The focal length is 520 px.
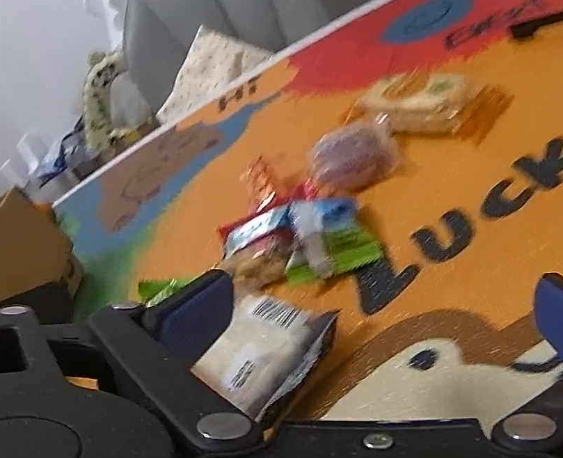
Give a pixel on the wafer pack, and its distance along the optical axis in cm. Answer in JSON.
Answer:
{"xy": [258, 350], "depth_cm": 21.5}

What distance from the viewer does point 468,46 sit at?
35.9cm

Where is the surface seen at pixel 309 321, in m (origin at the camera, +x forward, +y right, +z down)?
(0.220, 0.011, 0.040)

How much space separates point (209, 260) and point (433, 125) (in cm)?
16.9

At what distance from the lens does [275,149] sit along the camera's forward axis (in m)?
0.41

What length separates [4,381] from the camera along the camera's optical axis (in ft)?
0.23

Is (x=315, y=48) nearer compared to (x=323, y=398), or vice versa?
(x=323, y=398)

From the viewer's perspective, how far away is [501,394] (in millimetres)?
172

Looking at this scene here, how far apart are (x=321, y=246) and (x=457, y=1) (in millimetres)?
316

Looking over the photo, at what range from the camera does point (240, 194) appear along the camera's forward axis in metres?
0.39

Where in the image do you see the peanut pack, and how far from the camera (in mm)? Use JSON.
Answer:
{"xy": [258, 243], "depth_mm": 291}

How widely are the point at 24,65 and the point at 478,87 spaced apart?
2132 mm

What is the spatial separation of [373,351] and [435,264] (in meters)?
0.05

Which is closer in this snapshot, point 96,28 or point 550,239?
point 550,239

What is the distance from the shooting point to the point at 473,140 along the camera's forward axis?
0.916 ft

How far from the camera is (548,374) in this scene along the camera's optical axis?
0.17 meters

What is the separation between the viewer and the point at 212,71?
3.433ft

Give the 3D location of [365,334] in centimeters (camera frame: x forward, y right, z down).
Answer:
(23.1, 3.6, 4.8)

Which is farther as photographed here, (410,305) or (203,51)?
(203,51)
